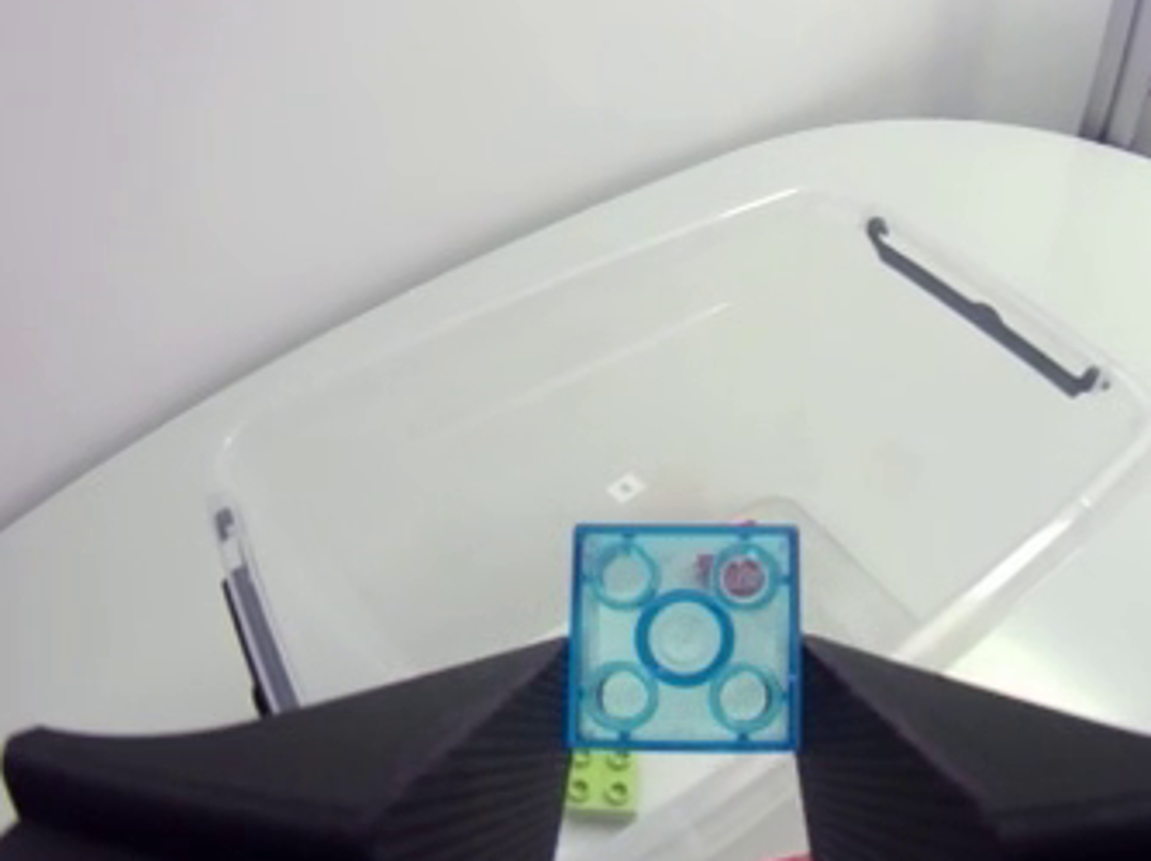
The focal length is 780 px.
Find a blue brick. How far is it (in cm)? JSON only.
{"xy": [687, 635], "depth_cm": 10.3}
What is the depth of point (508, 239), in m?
0.628
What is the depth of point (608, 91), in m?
0.601
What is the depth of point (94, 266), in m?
0.390
